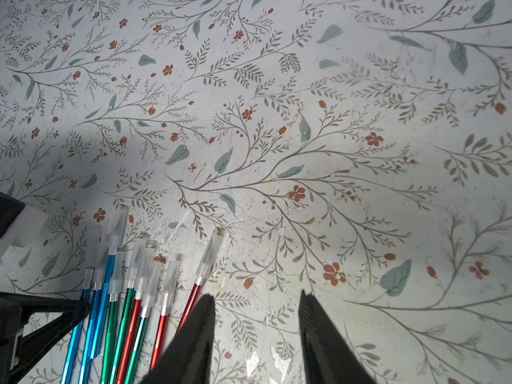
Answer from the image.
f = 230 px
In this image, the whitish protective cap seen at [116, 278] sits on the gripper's left.
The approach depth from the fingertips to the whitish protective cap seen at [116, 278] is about 11 centimetres.
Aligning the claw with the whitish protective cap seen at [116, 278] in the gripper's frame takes 16 centimetres left and 11 centimetres down.
